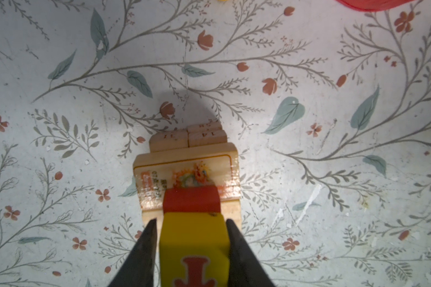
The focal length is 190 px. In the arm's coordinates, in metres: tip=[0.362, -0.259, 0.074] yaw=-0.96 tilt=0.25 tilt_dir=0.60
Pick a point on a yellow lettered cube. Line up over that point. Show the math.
Yellow lettered cube: pixel (194, 247)
Going straight down, the gripper lands at: (188, 232)
Error right in the image ≈ 0.003 m
Error up in the image ≈ 0.009 m (measured parallel to the ground, though from here the point appears below the landing spot)
Image right, in the arm's axes = (cos(yaw), sin(yaw)) = (cos(-0.96), sin(-0.96)) = (0.574, -0.819)
Image up, in the arm's axes = (-sin(yaw), cos(yaw)) = (0.819, 0.574)
Move = error right × image right + error up × image up = 0.003 × (0.574, -0.819) + 0.009 × (0.819, 0.574) = (0.009, 0.003) m
Goal = tip + move = (0.362, -0.259) + (0.009, 0.003) = (0.371, -0.256) m
Distance to move = √(0.009² + 0.003²) = 0.009 m
Lined up before the move (within 0.02 m)? 0.009 < 0.02, so yes
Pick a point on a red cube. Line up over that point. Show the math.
Red cube: pixel (191, 201)
Going straight down, the gripper lands at: (188, 232)
Error right in the image ≈ 0.002 m
Error up in the image ≈ 0.015 m
Image right, in the arm's axes = (cos(yaw), sin(yaw)) = (cos(-0.96), sin(-0.96)) = (0.574, -0.819)
Image up, in the arm's axes = (-sin(yaw), cos(yaw)) = (0.819, 0.574)
Move = error right × image right + error up × image up = 0.002 × (0.574, -0.819) + 0.015 × (0.819, 0.574) = (0.013, 0.007) m
Goal = tip + move = (0.362, -0.259) + (0.013, 0.007) = (0.375, -0.252) m
Distance to move = √(0.013² + 0.007²) = 0.015 m
Lined up before the move (within 0.02 m)? 0.015 < 0.02, so yes
